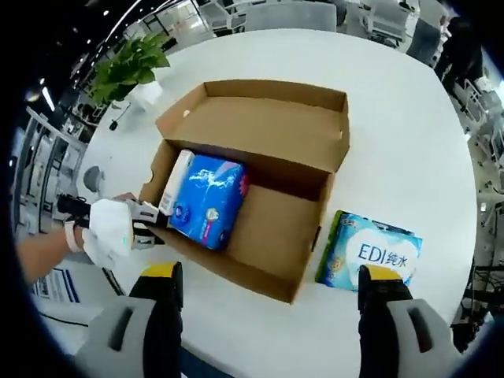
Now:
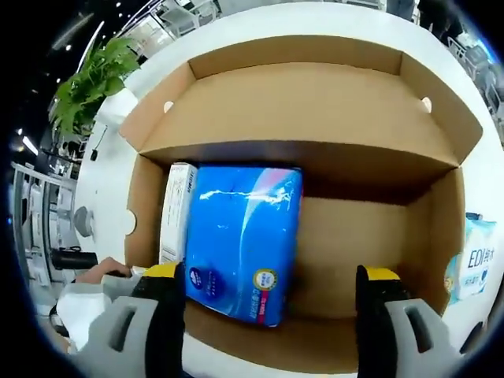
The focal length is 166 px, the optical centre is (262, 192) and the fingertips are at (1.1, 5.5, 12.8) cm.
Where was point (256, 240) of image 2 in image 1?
[212, 195]
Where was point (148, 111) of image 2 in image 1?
[173, 115]
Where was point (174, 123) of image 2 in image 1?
[188, 125]
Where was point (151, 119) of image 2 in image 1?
[175, 119]
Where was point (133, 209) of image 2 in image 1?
[154, 168]
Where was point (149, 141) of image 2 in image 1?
[171, 133]
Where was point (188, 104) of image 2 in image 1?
[198, 117]
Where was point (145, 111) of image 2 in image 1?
[171, 115]
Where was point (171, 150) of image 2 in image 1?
[183, 142]
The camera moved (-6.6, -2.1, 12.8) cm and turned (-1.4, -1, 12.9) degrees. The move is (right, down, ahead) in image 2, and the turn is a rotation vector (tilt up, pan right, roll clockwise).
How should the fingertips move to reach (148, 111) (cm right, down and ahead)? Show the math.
Match in image 1: (173, 115)
Lens distortion: too large to triangulate
Estimated depth ≈ 14.3 cm
Right of the camera ≈ -13.3 cm
Down from the camera ≈ -9.5 cm
From the fingertips = (right, down, depth) - fingertips = (-13.3, -9.5, 14.3) - (1.1, 5.5, 12.8) = (-14.4, -15.0, 1.5) cm
If I closed now, would that point be between the fingertips? no
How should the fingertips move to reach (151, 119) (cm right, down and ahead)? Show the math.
Match in image 1: (175, 119)
Lens distortion: too large to triangulate
Estimated depth ≈ 15.0 cm
Right of the camera ≈ -13.1 cm
Down from the camera ≈ -8.7 cm
From the fingertips = (right, down, depth) - fingertips = (-13.1, -8.7, 15.0) - (1.1, 5.5, 12.8) = (-14.2, -14.2, 2.2) cm
If I closed now, would that point be between the fingertips? no
